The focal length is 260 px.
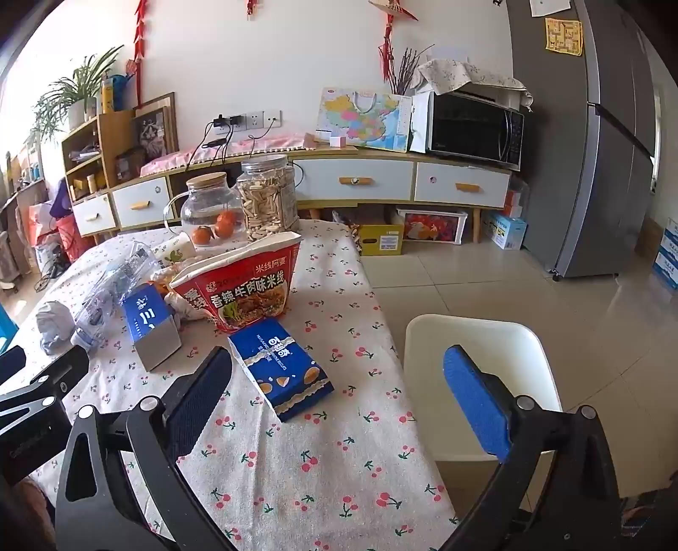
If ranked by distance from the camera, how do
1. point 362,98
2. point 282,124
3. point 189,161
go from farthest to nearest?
point 282,124, point 362,98, point 189,161

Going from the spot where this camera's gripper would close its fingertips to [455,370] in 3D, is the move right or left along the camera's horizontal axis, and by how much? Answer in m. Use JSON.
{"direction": "right", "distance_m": 0.047}

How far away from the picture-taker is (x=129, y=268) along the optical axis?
255mm

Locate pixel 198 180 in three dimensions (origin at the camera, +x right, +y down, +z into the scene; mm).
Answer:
(-268, -184, 423)

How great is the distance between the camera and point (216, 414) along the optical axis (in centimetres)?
18.6

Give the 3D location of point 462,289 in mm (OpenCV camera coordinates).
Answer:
(437, 46, 856)

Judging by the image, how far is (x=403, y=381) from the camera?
0.745 feet

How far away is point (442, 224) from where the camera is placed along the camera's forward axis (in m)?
1.104

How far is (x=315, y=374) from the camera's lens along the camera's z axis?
20.9 cm

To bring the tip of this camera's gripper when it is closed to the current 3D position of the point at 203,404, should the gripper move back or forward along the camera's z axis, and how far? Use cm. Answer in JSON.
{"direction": "back", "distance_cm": 5.1}

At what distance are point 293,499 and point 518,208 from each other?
4.575 feet

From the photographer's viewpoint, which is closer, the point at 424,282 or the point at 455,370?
the point at 455,370

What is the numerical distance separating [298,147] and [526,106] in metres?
0.969

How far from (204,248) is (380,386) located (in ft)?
1.307

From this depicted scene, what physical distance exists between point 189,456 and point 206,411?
0.137 meters

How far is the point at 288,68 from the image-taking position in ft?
2.943

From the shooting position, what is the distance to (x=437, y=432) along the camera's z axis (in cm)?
32.8

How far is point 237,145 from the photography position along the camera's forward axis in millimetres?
889

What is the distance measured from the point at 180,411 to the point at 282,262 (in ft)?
0.700

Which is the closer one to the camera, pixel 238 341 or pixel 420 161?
pixel 238 341

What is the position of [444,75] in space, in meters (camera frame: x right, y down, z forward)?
(0.377, -0.723, 0.673)

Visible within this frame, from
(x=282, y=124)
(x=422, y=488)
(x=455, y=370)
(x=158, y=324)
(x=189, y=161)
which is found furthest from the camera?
(x=282, y=124)

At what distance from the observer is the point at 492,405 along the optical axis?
66 mm

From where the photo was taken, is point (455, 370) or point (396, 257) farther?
point (396, 257)

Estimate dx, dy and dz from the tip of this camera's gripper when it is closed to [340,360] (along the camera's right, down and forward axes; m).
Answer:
(0.000, 0.046, 0.120)

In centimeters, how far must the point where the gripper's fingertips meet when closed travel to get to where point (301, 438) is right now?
10.6

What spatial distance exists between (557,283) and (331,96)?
52.08 inches
